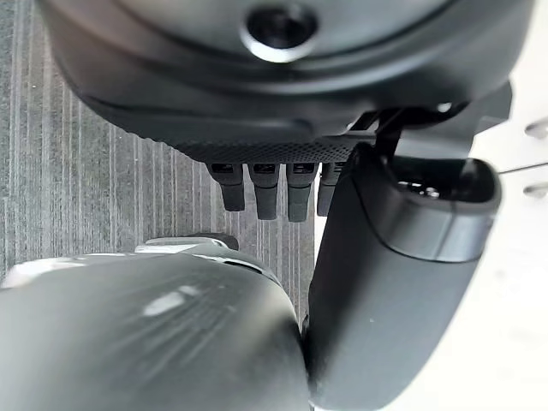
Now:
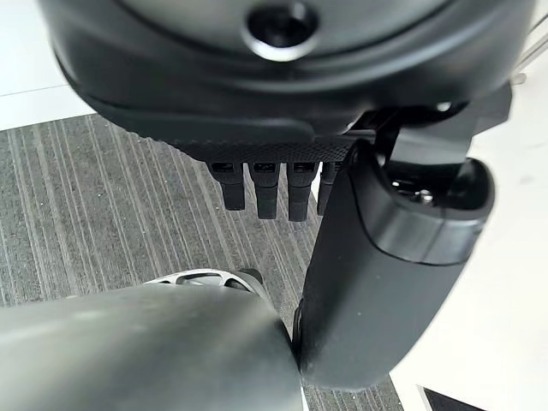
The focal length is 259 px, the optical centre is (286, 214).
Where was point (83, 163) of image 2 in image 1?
hidden
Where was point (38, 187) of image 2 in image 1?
[36, 66]
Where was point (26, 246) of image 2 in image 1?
[5, 126]
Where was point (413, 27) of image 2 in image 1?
on the gripper
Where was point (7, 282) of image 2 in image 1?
out of view
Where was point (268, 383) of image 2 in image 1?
out of view
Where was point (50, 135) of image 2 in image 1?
hidden
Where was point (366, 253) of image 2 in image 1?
on the gripper
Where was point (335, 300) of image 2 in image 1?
on the gripper
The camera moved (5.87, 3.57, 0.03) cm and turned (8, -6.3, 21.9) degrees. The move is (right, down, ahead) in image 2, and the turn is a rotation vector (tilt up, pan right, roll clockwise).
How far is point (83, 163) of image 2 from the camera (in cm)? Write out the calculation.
In image 1: hidden, so can't triangulate
Depth ≈ 56.4 cm
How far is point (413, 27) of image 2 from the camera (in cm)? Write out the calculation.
In image 1: it moves with the camera, so can't triangulate
Depth ≈ 4.2 cm
